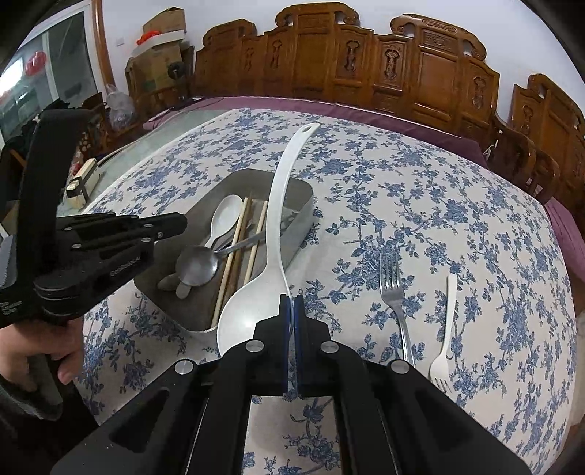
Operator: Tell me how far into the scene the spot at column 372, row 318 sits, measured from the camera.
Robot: Around 0.207m.
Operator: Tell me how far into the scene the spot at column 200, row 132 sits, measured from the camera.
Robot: Around 0.558m.
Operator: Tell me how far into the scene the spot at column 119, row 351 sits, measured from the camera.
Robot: Around 0.184m.
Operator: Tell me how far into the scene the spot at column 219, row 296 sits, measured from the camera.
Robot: Around 0.222m.
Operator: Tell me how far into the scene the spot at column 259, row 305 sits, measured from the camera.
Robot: Around 0.139m.
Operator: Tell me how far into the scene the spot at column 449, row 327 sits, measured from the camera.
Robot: Around 0.185m.
